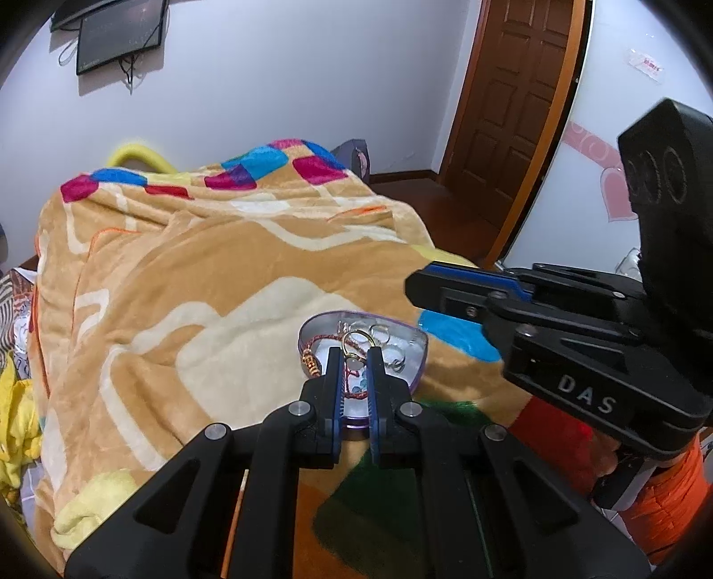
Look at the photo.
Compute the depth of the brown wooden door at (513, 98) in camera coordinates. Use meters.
About 1.235m from the camera.
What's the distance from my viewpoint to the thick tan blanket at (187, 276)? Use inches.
That's 9.2in.
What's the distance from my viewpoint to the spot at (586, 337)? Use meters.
Estimated at 0.063m.
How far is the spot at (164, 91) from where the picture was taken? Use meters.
0.714m or so.
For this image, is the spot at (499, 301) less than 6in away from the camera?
Yes.
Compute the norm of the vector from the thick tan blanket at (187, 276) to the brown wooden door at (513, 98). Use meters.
1.954m
